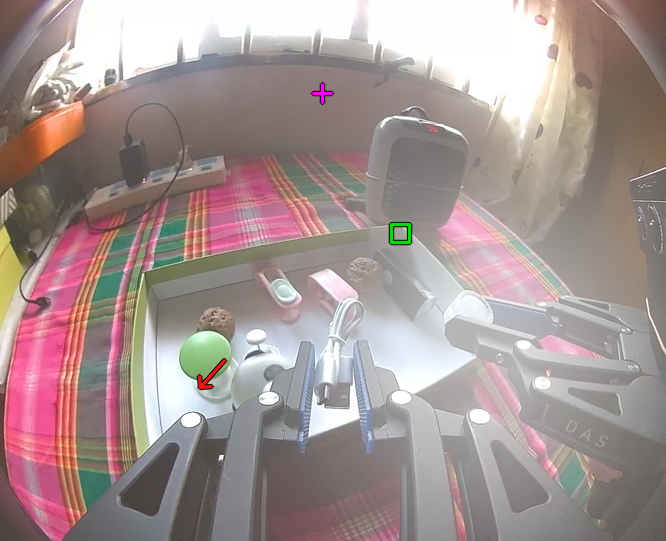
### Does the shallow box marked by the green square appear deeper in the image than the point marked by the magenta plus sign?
no

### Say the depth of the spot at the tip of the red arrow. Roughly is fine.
6 in

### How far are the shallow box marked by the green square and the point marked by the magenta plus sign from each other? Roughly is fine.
15 in

